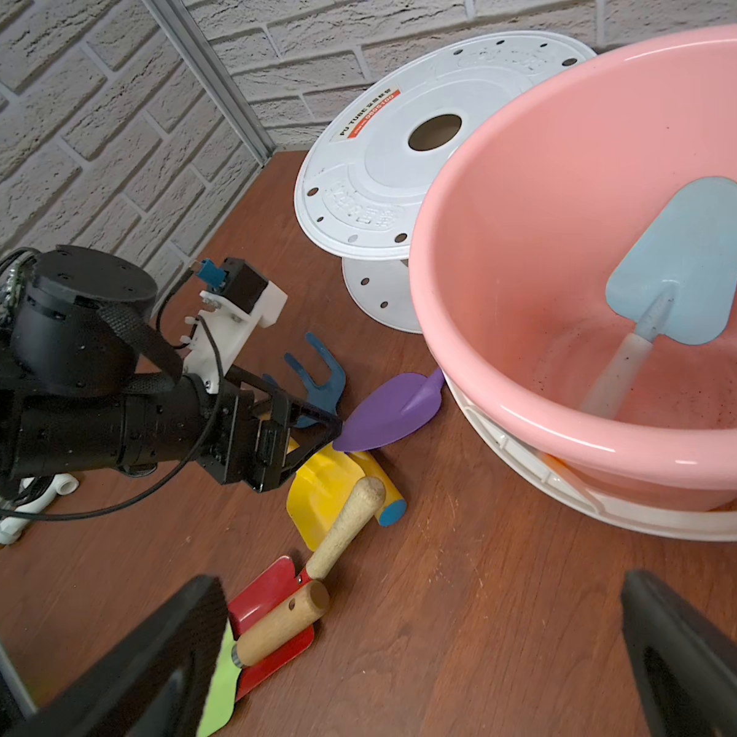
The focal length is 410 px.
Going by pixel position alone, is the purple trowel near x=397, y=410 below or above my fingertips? above
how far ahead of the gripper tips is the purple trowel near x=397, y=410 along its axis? about 0.254 meters
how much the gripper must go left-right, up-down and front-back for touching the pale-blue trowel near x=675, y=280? right 0.155 meters / up 0.015 meters / forward 0.191 meters
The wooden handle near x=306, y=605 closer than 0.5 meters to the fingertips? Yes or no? yes
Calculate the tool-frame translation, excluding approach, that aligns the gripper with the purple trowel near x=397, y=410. left 0.027 meters / down 0.116 meters
